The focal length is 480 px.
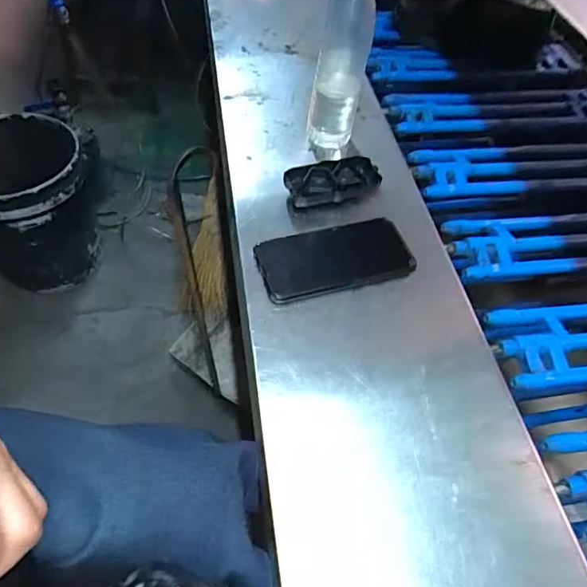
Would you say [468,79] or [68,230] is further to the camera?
[68,230]

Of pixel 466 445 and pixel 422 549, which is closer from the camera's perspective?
pixel 422 549

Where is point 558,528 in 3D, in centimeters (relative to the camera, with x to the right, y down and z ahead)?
(20.8, 18.4, 38.2)

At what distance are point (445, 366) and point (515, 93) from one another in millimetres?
631

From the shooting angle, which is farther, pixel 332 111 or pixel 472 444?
pixel 332 111

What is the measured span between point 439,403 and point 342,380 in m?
0.089

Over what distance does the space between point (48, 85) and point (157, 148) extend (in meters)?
0.484

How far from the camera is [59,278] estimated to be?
51.75 inches

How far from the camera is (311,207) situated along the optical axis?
0.554m

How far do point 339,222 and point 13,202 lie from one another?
32.52 inches

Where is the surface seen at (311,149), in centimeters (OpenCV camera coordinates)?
(2.4, -19.6, 64.7)

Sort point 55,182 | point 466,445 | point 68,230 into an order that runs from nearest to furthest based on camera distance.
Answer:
point 466,445
point 55,182
point 68,230

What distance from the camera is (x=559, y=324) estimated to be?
1.838 feet

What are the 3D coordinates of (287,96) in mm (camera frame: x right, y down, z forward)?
(-9, -293, 706)

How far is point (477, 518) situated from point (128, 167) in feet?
5.493

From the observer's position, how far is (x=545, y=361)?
52.5 centimetres

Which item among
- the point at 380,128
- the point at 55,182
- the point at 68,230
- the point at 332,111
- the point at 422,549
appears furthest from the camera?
the point at 68,230

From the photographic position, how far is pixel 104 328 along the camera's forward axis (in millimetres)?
1295

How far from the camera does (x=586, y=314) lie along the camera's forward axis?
22.38 inches

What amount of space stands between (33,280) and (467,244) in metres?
1.179

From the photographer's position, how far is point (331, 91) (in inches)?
23.53

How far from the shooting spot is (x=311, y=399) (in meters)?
0.431

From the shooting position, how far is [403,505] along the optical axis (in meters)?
0.384
